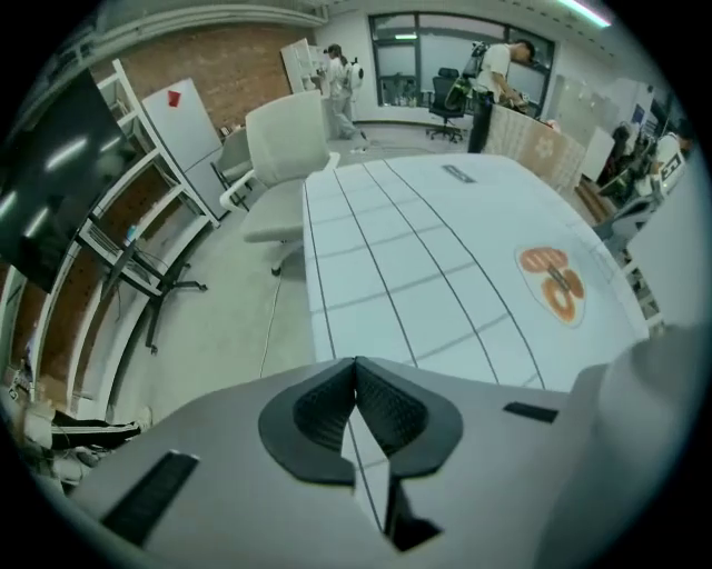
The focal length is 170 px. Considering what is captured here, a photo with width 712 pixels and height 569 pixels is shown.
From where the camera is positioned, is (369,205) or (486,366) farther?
(369,205)

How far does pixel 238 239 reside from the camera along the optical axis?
4.447 feet

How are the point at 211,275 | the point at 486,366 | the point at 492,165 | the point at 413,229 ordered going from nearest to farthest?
1. the point at 486,366
2. the point at 413,229
3. the point at 492,165
4. the point at 211,275

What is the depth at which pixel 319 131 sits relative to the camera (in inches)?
24.56

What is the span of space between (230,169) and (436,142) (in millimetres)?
2881

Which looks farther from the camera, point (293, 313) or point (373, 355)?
point (293, 313)

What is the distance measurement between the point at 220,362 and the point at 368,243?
1160 mm

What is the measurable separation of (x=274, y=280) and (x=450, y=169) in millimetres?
1096

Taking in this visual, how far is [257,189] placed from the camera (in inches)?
73.35

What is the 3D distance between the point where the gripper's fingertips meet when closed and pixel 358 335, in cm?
4.2

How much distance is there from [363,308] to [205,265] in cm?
175.5

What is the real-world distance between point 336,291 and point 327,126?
12.044 ft

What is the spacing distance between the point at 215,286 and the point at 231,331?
18.50 inches

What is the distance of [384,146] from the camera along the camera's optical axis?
6.835 feet

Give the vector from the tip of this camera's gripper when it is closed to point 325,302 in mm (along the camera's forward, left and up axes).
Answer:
(63, 36, 27)

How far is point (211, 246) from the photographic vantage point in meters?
1.38

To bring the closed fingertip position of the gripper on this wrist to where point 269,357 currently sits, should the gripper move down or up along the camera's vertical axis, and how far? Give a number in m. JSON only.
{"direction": "down", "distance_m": 0.385}

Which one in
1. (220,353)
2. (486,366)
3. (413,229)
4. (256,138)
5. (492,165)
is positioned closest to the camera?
(486,366)

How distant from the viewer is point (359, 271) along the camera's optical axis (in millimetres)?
188

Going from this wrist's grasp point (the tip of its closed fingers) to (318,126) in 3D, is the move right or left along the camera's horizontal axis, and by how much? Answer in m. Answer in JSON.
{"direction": "left", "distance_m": 0.161}

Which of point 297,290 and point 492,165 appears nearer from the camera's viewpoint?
point 492,165

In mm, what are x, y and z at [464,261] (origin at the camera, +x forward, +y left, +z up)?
(178, -135, 20)

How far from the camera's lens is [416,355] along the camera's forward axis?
0.14 meters

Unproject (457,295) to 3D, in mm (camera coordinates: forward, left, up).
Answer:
(158, -111, -18)

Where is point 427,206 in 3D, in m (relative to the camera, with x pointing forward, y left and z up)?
(0.237, -0.119, 0.113)

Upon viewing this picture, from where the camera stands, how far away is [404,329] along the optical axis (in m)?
0.15

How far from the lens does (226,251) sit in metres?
1.30
